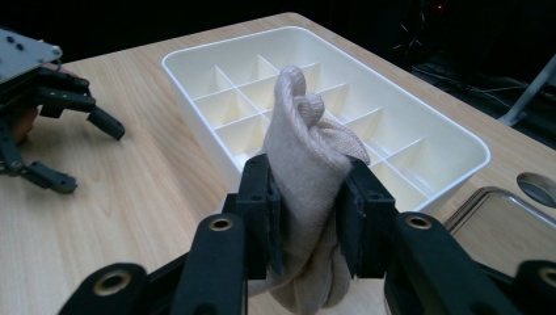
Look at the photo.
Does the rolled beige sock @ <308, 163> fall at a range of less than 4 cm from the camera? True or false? False
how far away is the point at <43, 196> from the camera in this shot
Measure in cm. 27.5 cm, roughly.
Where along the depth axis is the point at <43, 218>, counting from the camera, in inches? It's 10.2 in away.
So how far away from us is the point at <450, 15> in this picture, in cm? It's about 165.4 cm away.
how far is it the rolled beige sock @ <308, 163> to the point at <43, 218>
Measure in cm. It's about 29.0 cm.
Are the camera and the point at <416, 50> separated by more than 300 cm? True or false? False
